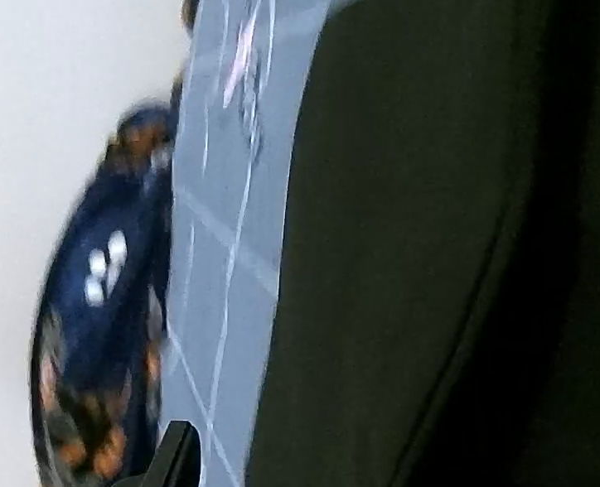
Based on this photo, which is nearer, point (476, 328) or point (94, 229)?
point (476, 328)

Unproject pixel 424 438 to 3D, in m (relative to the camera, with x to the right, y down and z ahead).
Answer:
(0.023, 0.036, 0.087)

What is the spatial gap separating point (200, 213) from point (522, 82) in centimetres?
32.3

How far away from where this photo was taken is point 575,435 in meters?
0.08

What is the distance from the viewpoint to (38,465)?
625 mm

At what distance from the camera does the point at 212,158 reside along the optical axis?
1.192ft

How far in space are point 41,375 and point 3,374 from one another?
0.347ft

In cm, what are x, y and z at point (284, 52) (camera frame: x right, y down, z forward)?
(-0.7, -9.3, 23.6)

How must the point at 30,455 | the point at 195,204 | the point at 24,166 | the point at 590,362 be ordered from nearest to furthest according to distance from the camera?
the point at 590,362
the point at 195,204
the point at 24,166
the point at 30,455

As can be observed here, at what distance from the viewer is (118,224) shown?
0.55 meters

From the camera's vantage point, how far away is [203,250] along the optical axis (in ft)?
1.21

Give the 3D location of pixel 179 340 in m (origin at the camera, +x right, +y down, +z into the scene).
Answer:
(-0.106, 0.084, 0.432)

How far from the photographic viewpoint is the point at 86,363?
0.49 metres

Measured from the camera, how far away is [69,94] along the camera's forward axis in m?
0.56

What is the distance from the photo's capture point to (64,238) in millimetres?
574

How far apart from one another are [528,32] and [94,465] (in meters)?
0.56

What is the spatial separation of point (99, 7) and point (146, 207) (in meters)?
0.27

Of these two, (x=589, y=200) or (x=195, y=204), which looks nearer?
(x=589, y=200)

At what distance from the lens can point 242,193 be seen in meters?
0.28

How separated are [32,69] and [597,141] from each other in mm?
621

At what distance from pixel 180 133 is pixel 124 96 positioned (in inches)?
5.47

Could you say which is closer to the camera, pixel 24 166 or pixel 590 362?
pixel 590 362

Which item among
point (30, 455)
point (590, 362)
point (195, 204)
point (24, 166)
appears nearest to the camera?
point (590, 362)
